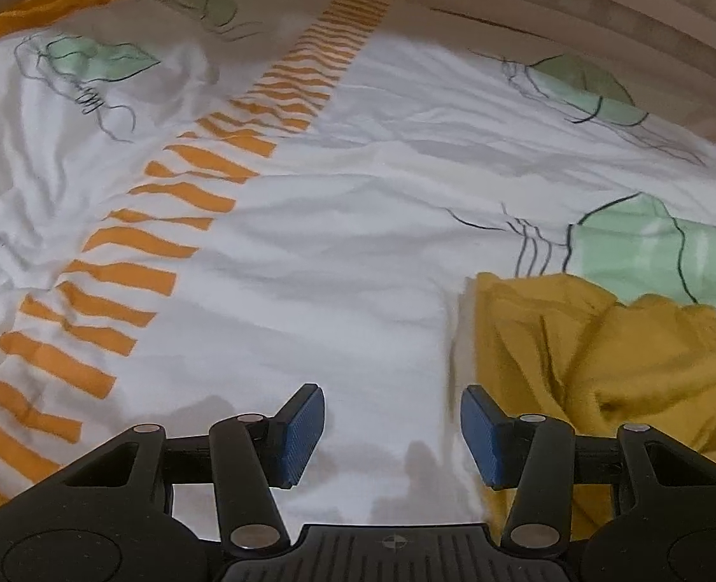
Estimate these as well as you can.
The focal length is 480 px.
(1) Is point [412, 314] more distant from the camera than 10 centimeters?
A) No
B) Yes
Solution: B
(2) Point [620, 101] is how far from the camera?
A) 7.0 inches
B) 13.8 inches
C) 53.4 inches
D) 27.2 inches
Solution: D
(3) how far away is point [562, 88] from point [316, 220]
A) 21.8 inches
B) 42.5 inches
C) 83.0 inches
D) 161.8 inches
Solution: A
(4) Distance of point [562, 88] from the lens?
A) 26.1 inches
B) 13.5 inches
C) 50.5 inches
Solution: A
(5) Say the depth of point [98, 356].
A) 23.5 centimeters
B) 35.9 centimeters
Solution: A
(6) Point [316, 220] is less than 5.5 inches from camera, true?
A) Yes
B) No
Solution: B
